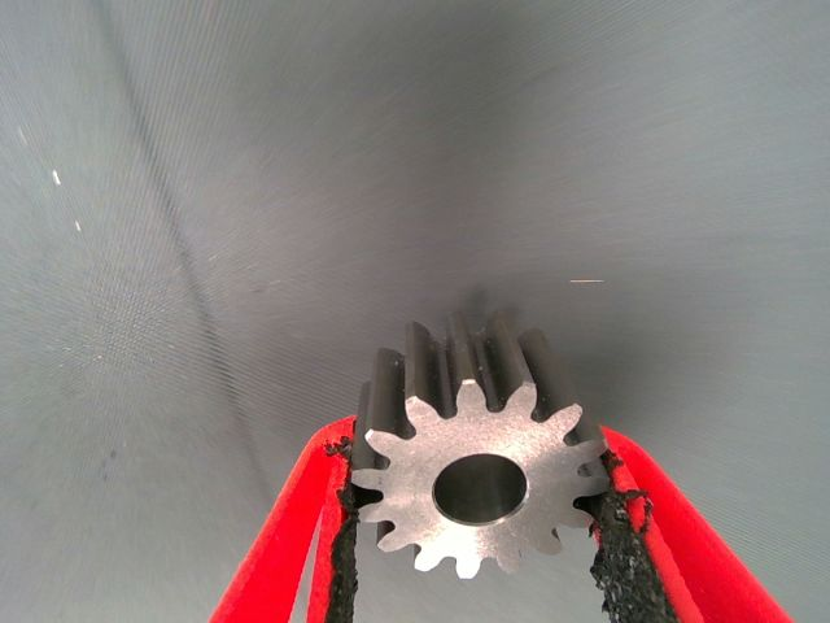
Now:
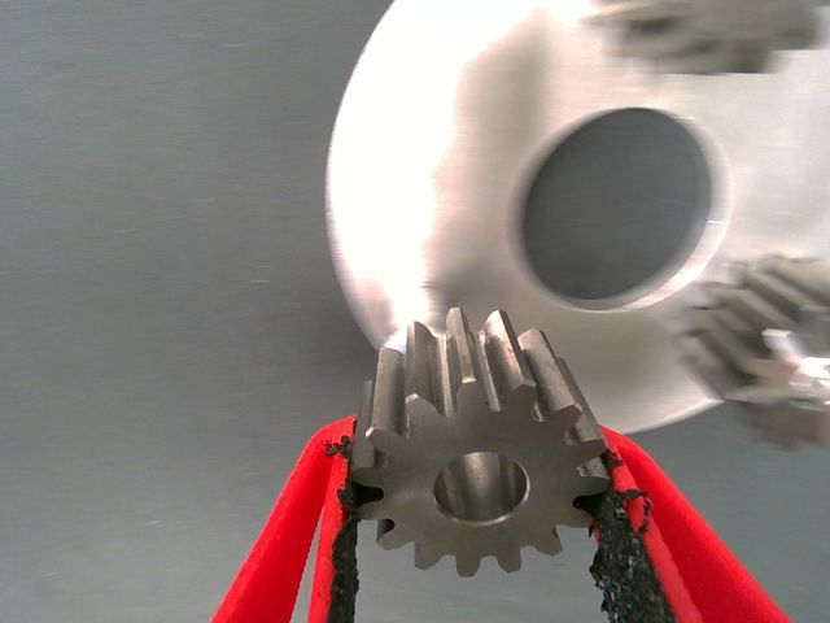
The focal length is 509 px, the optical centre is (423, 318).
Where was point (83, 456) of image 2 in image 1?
hidden
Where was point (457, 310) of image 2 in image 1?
moved
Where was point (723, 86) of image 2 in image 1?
out of view
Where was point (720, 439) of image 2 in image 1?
out of view
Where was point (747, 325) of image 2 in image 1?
out of view
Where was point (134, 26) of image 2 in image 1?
out of view
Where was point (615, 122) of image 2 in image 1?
out of view
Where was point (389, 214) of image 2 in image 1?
out of view
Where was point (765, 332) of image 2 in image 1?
out of view
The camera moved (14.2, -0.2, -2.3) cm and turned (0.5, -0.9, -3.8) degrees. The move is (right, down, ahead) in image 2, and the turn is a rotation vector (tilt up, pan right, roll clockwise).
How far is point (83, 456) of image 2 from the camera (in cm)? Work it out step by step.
In image 1: hidden, so can't triangulate
Depth ~ 16.3 cm
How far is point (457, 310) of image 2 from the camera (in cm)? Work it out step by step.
In image 1: it moved, so can't triangulate
Depth ~ 9.7 cm
